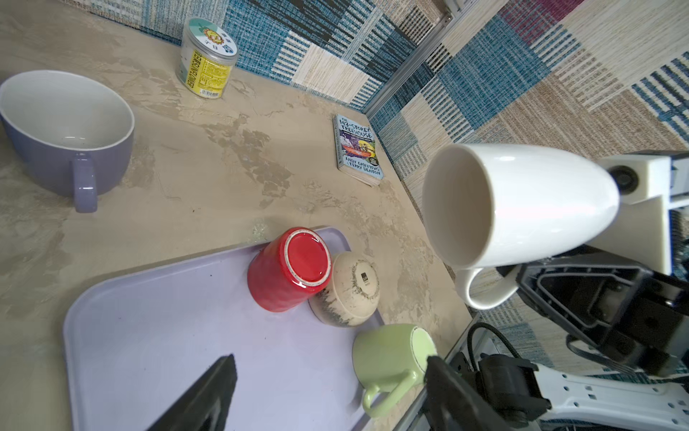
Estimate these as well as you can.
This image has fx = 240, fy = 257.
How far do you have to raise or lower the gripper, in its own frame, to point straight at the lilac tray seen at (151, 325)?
124 millimeters down
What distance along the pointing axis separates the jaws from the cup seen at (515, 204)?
~59 millimeters
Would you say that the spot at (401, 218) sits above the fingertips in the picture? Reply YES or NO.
YES
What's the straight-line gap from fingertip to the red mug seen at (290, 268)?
~192 millimeters
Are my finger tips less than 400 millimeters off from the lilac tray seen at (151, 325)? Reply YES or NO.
YES
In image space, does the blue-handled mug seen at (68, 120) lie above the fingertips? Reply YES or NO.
YES
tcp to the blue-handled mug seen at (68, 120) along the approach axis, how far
~226 millimeters
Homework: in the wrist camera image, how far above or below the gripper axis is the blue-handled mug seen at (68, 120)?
49 millimeters up
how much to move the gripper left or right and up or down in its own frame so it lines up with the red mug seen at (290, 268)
44 millimeters left; 96 millimeters down
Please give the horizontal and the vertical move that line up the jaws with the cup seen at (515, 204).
106 millimeters right; 29 millimeters up
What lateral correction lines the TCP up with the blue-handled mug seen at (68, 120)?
292 millimeters left
